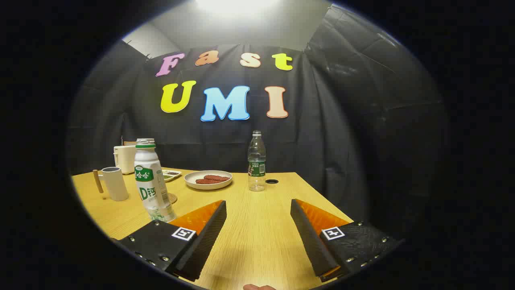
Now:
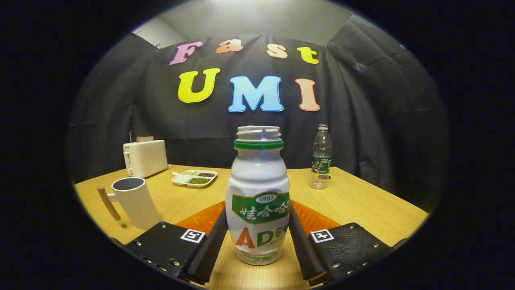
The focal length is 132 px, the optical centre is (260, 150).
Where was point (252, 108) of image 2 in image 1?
[221, 117]
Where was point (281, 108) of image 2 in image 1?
[247, 116]
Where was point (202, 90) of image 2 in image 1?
[180, 101]
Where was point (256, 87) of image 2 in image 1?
[225, 97]
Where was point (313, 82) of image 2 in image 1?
[283, 89]
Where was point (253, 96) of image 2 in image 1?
[222, 106]
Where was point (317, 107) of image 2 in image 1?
[285, 114]
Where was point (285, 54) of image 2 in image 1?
[258, 63]
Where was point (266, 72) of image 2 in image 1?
[237, 82]
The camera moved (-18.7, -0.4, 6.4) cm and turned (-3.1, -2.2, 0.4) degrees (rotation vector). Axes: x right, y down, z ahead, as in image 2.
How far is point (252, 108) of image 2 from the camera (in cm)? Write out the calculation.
In image 1: (221, 117)
Lens distortion: too large to triangulate
Estimated depth ≈ 77.2 cm
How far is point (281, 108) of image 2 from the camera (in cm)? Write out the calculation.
In image 1: (247, 116)
Lens distortion: too large to triangulate
Estimated depth ≈ 78.1 cm
